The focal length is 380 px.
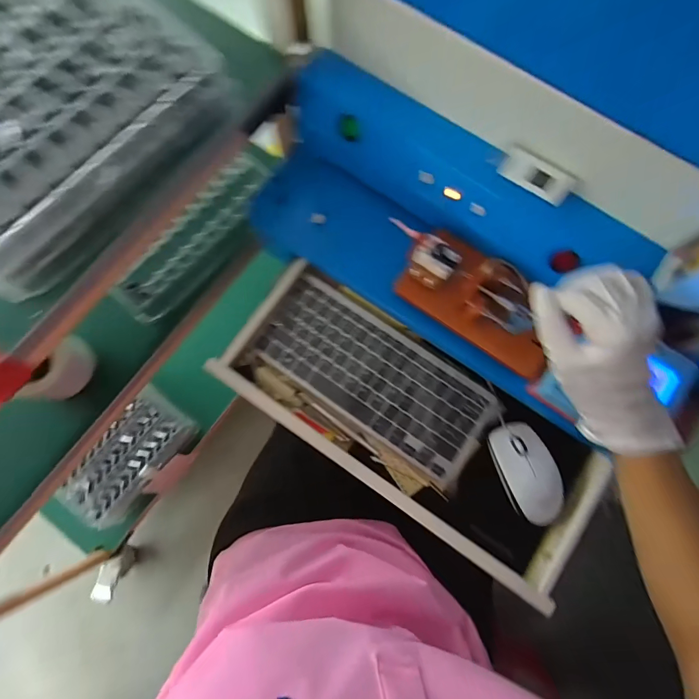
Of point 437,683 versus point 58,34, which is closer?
point 437,683

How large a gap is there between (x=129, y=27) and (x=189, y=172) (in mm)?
114

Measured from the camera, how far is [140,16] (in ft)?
1.051

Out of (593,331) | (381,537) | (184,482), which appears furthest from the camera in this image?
(184,482)

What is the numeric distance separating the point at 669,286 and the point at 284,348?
0.385 m

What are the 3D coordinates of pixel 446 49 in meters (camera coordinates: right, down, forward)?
(0.086, -0.268, 0.342)

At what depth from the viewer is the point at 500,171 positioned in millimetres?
351

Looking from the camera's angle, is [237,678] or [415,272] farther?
[415,272]

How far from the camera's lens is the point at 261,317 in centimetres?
44.8

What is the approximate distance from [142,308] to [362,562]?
39.9cm

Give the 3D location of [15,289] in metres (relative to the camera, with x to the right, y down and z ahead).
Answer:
(-0.263, -0.047, 0.302)

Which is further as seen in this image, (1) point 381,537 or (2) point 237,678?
(1) point 381,537

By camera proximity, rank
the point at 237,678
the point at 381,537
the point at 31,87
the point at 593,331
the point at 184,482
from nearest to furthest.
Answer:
the point at 237,678, the point at 593,331, the point at 31,87, the point at 381,537, the point at 184,482

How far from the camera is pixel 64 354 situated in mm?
435

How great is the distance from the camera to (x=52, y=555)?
3.089 ft

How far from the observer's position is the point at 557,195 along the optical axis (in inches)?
13.60

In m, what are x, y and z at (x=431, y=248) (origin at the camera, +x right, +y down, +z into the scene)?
(0.080, -0.099, 0.375)

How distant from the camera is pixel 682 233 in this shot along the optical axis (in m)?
0.316

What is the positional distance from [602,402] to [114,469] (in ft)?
2.753

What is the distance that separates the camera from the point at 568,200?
0.347 meters

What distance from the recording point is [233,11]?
1.138 feet

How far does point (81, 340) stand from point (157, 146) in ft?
0.894

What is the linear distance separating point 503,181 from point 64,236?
376 mm
